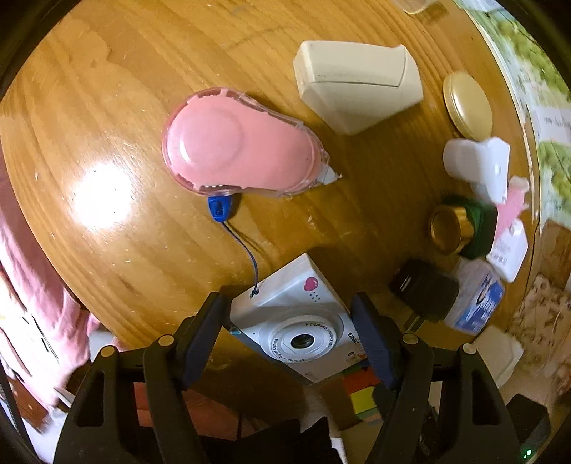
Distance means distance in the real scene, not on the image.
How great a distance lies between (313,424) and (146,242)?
278 mm

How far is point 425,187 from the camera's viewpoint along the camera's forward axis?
11.8cm

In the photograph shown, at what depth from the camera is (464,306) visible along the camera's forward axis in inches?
4.75

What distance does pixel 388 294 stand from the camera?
5.53 inches

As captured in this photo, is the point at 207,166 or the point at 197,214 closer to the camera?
the point at 207,166

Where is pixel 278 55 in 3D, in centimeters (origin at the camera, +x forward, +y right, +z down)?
(8.2, -0.4, -9.2)

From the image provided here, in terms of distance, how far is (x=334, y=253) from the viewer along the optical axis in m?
0.123

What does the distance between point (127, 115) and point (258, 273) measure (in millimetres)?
115

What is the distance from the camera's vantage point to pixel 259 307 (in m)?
0.099

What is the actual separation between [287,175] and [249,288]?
2.39 inches

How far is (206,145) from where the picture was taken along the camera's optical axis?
0.258ft

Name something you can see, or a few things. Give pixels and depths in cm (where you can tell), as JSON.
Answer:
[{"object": "blue cord", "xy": [256, 267]}, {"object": "pink tape dispenser", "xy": [235, 150], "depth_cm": 8.1}, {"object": "cream box", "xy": [356, 86], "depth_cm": 7.1}, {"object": "wooden table", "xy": [107, 125]}]

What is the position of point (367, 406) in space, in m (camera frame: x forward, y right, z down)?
(0.106, 0.053, 0.111)

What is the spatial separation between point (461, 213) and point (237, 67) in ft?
0.472

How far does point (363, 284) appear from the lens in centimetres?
13.4

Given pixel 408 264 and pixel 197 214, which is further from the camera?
pixel 408 264

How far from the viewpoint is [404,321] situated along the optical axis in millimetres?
155
